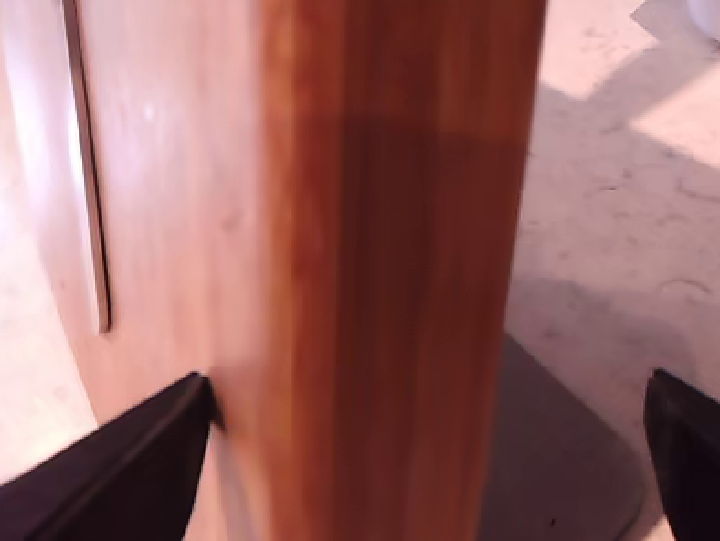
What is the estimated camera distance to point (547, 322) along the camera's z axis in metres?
0.27

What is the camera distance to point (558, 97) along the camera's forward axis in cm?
36.5

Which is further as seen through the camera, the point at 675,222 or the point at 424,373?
the point at 675,222

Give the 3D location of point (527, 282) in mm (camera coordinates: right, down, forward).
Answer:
(58, 4, 284)

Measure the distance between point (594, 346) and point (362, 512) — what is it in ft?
0.50

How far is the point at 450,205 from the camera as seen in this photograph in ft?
0.34

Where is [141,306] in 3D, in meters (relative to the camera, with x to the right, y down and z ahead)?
(-0.044, 0.007, 0.172)

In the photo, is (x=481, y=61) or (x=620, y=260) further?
(x=620, y=260)

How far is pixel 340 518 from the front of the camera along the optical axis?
11.8 cm

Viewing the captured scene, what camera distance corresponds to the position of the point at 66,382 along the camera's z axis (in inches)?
12.10

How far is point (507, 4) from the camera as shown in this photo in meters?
0.09

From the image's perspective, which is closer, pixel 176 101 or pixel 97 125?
pixel 176 101

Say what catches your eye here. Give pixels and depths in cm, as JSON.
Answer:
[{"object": "block", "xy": [406, 55], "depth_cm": 9.0}]

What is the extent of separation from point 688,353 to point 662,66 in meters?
0.17

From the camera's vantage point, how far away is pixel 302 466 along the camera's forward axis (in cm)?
11.2

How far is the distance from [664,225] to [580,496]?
0.11 metres

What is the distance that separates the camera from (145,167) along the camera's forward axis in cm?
14.7

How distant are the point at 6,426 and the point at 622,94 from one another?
0.28 metres
